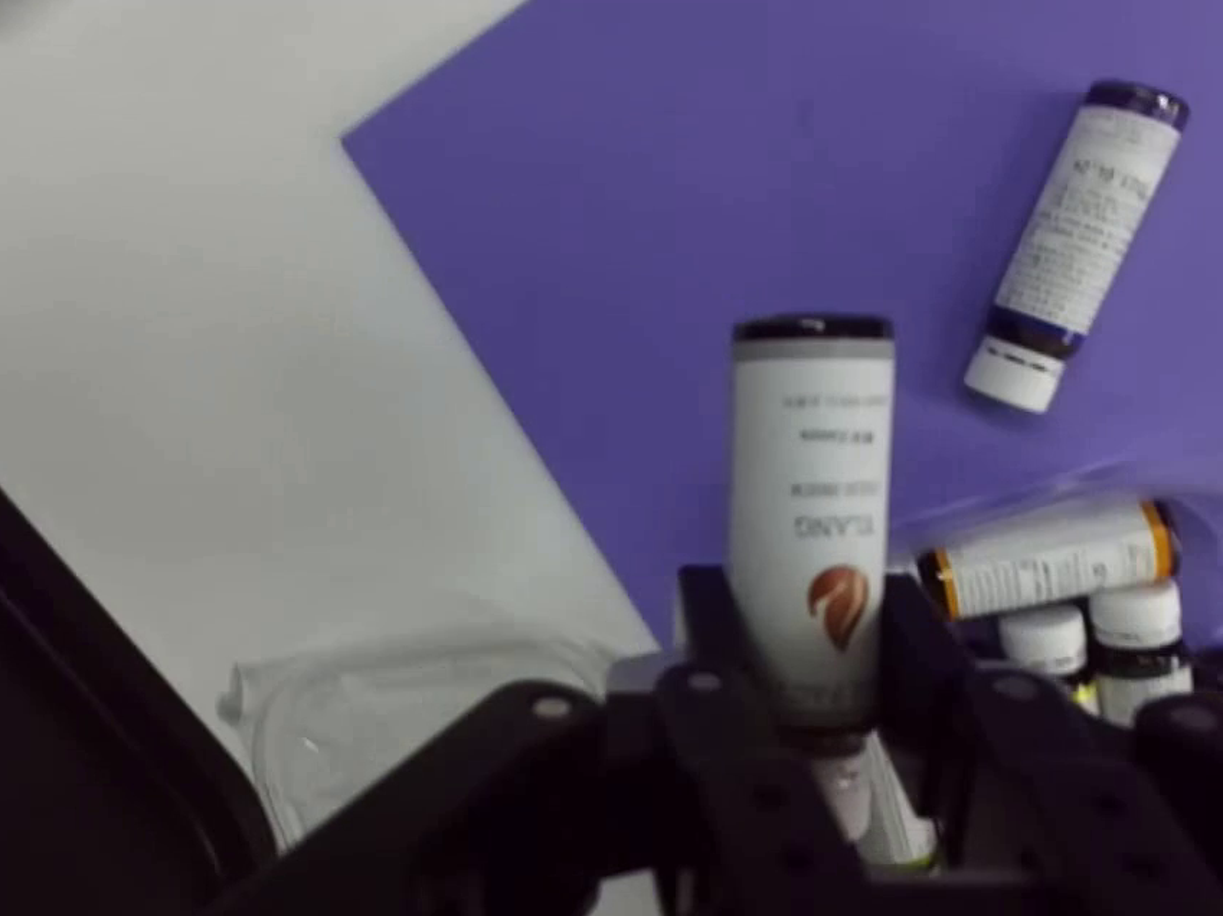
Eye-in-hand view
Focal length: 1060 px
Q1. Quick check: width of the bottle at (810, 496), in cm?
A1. 2.2 centimeters.

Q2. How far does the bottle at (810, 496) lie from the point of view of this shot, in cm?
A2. 14.5 centimeters.

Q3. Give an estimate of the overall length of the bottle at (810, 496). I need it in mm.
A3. 58 millimeters.

